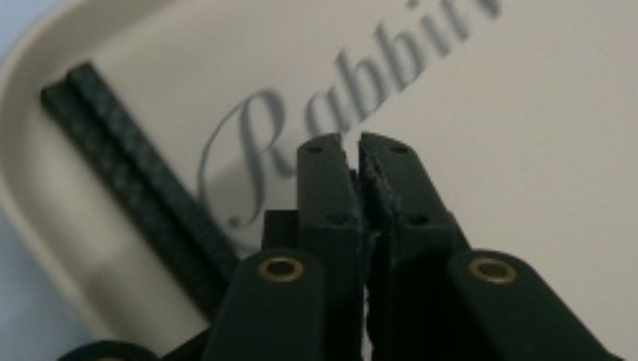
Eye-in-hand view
### Depth reading at pixel (211, 67)? No need to be exact.
132 millimeters or so.

### Tell me the distance between the camera and the chopsticks near (131, 175). No need to be exact.
Approximately 119 millimeters.

### how far away is pixel (188, 254) from the camera in this shot
No need to be exact.
117 millimeters.

### What distance separates pixel (11, 160) from the camera? No need to be exact.
Pixel (11, 160) sits about 110 millimeters away.

### Find the distance between pixel (211, 67) and the chopsticks near (131, 175). No need to be exact.
Best guess: 33 millimeters.

### Given 300 millimeters, is pixel (316, 62) nearer the camera than that?
Yep

### is pixel (3, 142) further away than 200 millimeters from cam
Nope

